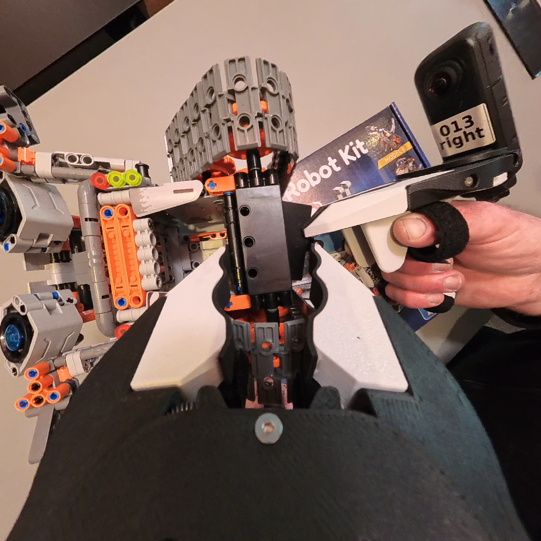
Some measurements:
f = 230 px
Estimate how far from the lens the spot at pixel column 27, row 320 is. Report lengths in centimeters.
~11.9cm
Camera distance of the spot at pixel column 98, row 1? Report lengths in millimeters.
~259mm
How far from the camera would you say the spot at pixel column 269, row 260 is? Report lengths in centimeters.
~12.4cm
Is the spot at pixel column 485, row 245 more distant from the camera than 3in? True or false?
true
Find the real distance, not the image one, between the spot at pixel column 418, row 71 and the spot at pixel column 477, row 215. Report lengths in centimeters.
~12.6cm
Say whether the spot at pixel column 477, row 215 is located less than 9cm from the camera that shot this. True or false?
false
